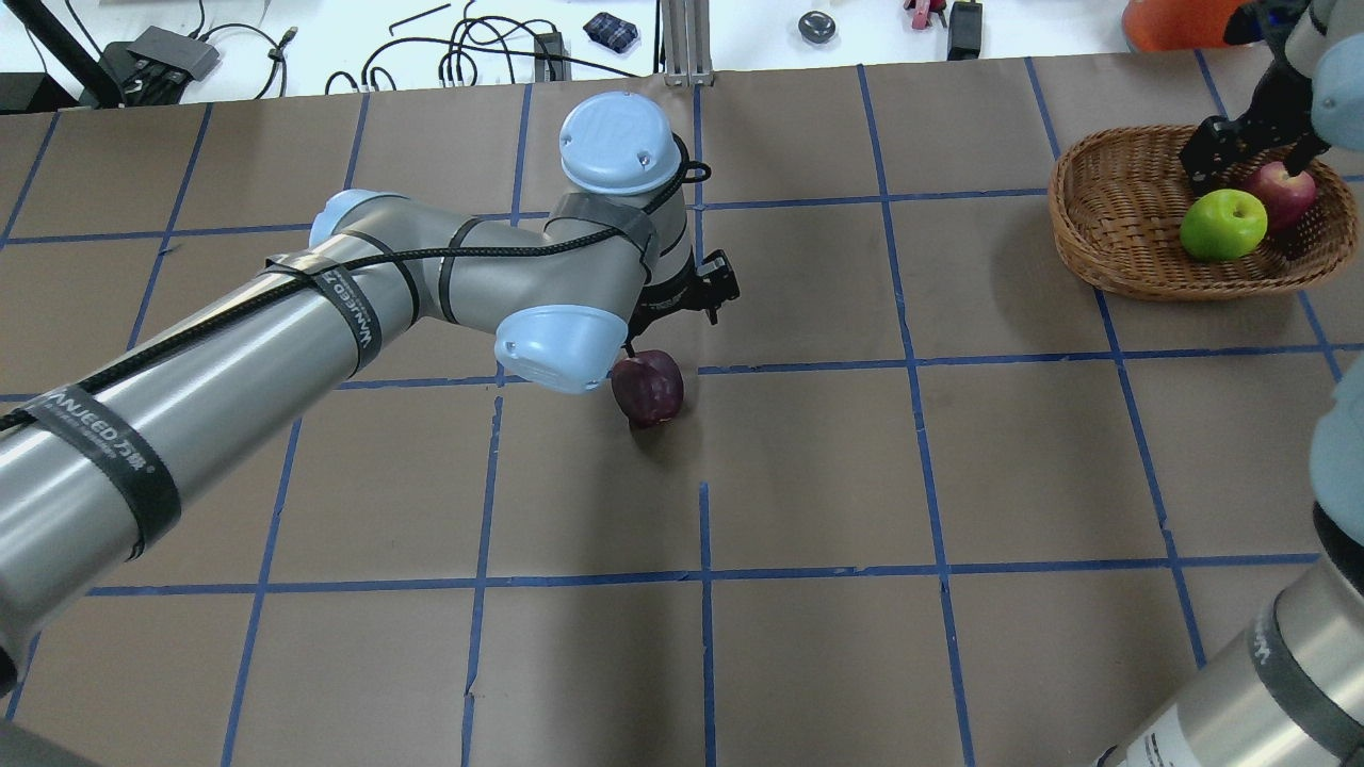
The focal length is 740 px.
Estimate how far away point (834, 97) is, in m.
1.05
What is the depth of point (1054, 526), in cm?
79.0
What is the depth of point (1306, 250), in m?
0.87
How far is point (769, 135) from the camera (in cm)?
103.0
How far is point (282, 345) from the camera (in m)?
0.39
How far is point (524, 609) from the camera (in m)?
0.78
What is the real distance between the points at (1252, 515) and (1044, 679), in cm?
29.4
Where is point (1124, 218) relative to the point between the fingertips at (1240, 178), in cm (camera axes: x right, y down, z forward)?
-4.0, 1.2, 13.8
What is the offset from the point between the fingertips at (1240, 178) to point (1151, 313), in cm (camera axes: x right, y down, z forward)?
-3.2, 13.2, 9.8
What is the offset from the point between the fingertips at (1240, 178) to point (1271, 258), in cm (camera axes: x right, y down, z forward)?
11.9, 6.5, 11.0
